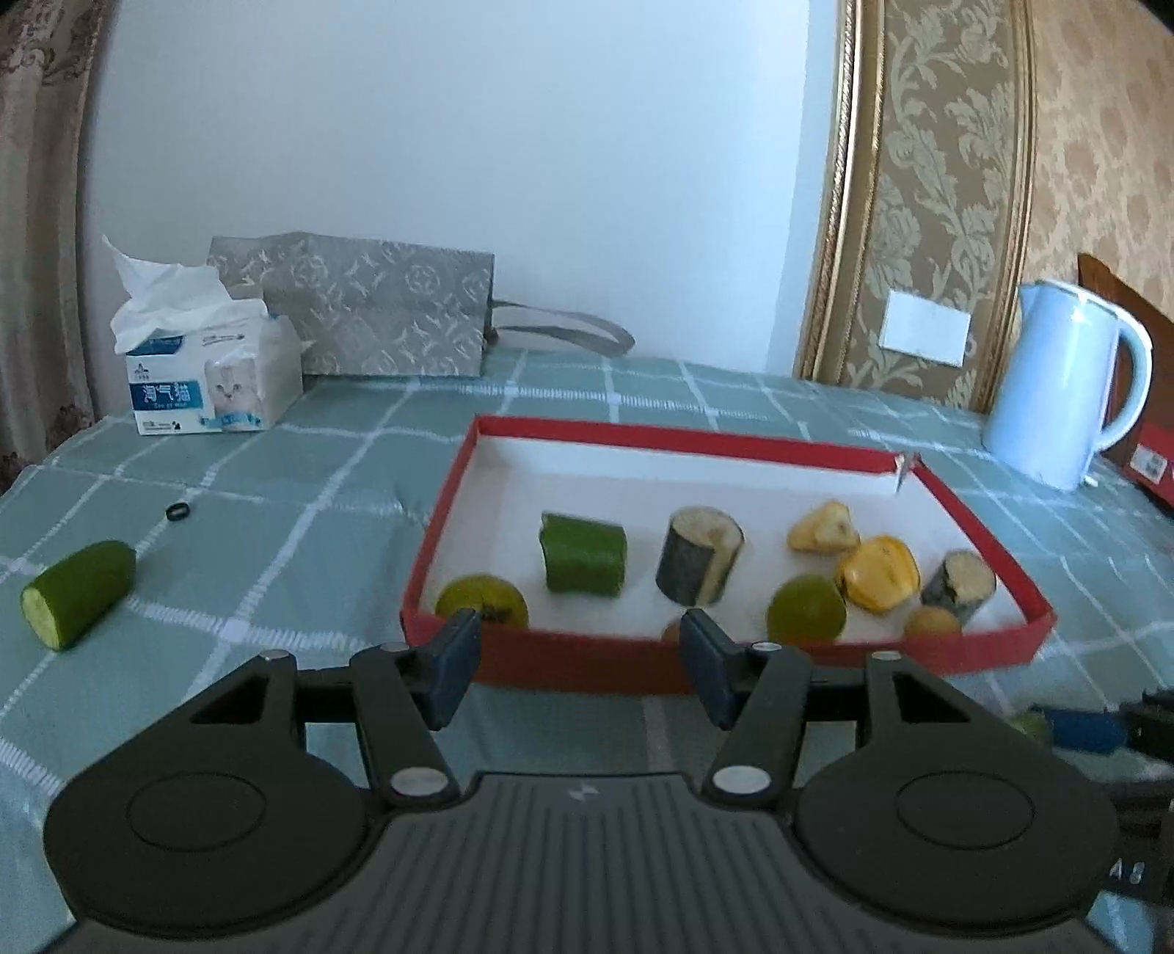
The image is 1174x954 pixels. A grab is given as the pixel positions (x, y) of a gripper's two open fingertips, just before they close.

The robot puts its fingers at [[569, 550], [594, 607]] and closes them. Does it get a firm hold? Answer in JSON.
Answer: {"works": true}

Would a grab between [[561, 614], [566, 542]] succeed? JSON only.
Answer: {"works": true}

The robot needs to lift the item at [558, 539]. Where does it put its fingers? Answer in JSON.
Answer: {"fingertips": [[518, 573], [638, 585]]}

